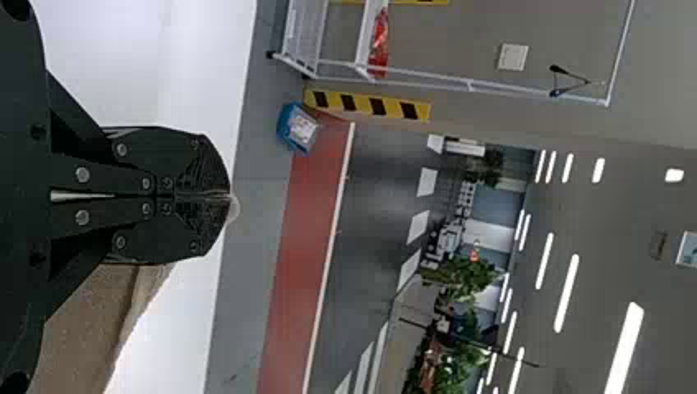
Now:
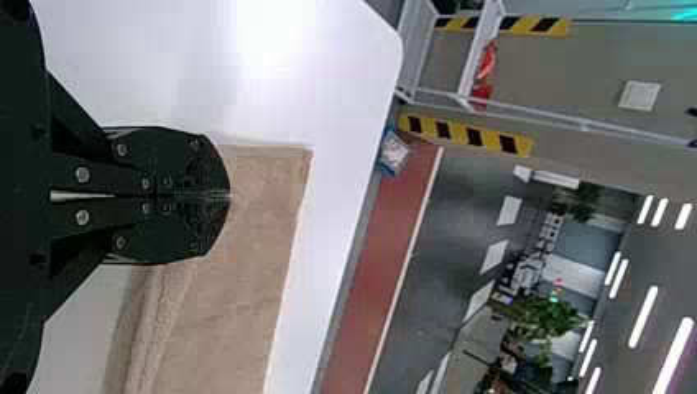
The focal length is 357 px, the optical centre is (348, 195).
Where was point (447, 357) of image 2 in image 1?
[385, 327]
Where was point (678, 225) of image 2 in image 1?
[564, 178]
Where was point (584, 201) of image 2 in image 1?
[491, 167]
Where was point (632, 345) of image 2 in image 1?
[538, 287]
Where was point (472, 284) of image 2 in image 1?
[400, 255]
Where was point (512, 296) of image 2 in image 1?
[438, 261]
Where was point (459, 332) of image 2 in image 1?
[393, 302]
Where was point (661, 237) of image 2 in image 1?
[553, 190]
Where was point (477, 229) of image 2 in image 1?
[398, 201]
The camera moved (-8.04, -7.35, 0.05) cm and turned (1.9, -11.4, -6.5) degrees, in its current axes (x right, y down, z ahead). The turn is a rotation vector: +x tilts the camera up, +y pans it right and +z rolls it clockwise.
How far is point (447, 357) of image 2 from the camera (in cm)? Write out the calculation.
In image 1: (385, 327)
Lens distortion: small
With the camera's turn undone = (385, 327) rotated by (-1.9, 11.4, 6.5) degrees = (443, 354)
Parallax in x = 443 - 447 = -4 px, too small to triangulate
Estimated depth ≈ 607.1 cm
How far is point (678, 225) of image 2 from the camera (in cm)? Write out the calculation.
In image 1: (564, 178)
Lens distortion: small
With the camera's turn undone = (564, 178) rotated by (-1.9, 11.4, 6.5) degrees = (676, 221)
Parallax in y = 221 - 225 = -4 px, too small to triangulate
Estimated depth ≈ 666.2 cm
